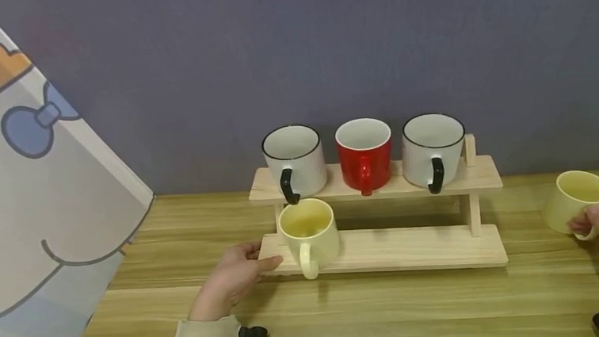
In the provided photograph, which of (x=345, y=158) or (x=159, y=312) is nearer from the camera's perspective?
(x=345, y=158)

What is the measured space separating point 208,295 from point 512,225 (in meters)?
0.51

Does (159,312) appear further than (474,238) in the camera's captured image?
Yes

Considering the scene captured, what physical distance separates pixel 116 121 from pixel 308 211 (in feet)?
1.19

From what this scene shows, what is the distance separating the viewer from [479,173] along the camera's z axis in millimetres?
526

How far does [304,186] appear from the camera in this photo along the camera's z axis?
0.54 metres

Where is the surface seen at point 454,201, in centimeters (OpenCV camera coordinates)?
(29.2, 6.7, 63.7)

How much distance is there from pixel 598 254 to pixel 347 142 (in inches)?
18.13

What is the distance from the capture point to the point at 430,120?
515 mm

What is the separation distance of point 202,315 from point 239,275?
0.07m

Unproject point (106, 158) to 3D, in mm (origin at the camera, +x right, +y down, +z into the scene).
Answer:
(-329, -17, 681)

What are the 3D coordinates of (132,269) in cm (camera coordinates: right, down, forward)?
(-29.3, 20.1, 68.1)

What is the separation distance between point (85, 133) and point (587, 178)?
819 mm

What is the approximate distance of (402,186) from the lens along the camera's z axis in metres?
0.54

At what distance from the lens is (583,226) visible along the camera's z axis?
19.87 inches

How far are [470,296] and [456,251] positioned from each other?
0.262 feet

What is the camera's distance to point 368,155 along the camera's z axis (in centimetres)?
48.8

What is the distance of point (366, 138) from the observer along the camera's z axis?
0.50 m

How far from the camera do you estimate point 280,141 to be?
1.726 ft

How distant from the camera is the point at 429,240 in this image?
54.7cm
